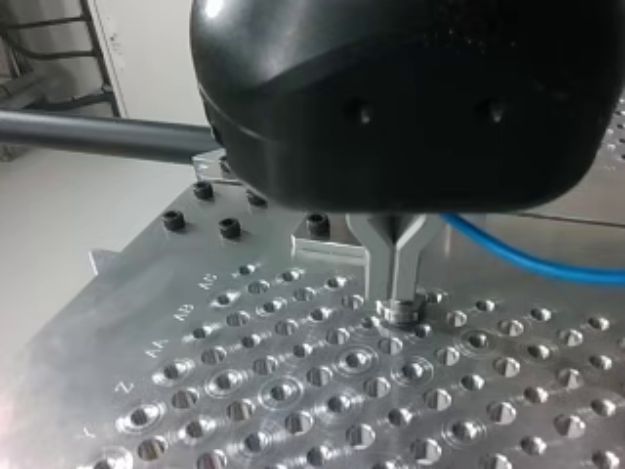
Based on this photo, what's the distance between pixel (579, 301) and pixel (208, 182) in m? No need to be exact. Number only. 0.19
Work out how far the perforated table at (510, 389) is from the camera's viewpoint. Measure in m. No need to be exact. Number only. 0.19
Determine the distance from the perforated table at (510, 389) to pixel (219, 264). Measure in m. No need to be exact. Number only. 0.13
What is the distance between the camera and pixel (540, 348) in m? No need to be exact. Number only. 0.20
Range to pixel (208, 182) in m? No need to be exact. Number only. 0.31
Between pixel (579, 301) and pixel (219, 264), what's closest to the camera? pixel (579, 301)
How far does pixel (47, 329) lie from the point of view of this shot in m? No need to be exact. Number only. 0.23
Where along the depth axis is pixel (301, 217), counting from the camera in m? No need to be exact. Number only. 0.29
